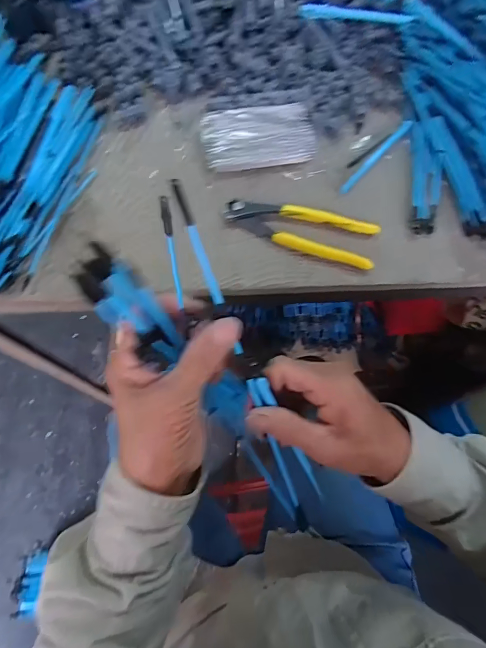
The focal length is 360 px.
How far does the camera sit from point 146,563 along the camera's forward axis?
21.8 centimetres

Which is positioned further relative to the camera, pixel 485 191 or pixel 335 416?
pixel 485 191

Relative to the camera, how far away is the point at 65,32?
48.3cm

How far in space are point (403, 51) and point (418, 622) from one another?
58.9 centimetres

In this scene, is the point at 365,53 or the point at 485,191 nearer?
the point at 485,191

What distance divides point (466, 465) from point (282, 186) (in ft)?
1.077

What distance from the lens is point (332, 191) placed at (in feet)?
1.359

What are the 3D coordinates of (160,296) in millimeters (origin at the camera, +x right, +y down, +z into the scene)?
(-51, -17, 225)

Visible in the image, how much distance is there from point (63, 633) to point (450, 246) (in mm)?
463

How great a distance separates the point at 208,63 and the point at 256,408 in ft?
1.447

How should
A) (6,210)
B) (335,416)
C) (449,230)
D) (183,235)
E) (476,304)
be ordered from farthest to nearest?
(476,304), (449,230), (6,210), (335,416), (183,235)

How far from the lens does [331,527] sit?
44.8 cm

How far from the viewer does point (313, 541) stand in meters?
0.413

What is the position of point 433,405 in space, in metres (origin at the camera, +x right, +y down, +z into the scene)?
(0.489, 0.210, 0.936)

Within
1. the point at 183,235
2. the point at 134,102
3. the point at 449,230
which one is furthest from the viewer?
the point at 134,102

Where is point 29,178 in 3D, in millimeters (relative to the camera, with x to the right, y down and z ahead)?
(-224, -152, 382)

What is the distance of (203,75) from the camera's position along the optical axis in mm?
461

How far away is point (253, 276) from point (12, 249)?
24.3 cm

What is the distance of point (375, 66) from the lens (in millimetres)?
479

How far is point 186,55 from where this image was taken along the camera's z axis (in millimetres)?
466

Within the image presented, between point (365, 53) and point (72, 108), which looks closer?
point (72, 108)

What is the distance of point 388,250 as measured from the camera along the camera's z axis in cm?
39.2

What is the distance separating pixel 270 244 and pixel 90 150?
0.805 feet
